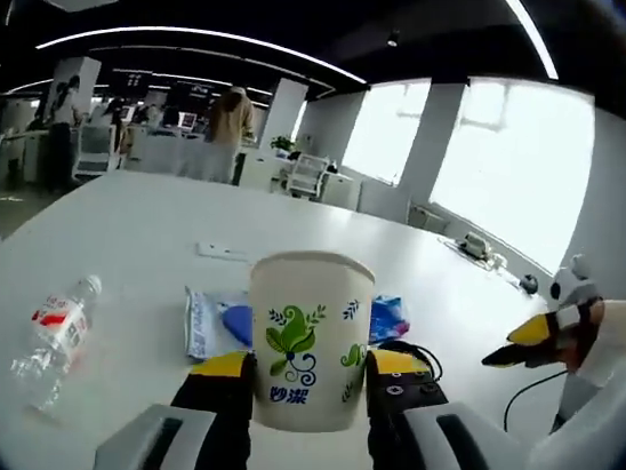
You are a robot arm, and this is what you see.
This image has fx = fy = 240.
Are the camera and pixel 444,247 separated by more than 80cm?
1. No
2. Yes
2.

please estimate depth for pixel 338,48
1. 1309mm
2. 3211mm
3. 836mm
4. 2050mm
2.

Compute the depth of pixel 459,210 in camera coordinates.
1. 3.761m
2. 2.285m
2.

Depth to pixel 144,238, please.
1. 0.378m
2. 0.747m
1.

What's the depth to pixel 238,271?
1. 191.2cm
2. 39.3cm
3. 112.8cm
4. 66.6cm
2.

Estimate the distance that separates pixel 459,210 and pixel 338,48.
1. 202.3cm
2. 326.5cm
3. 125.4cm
2.

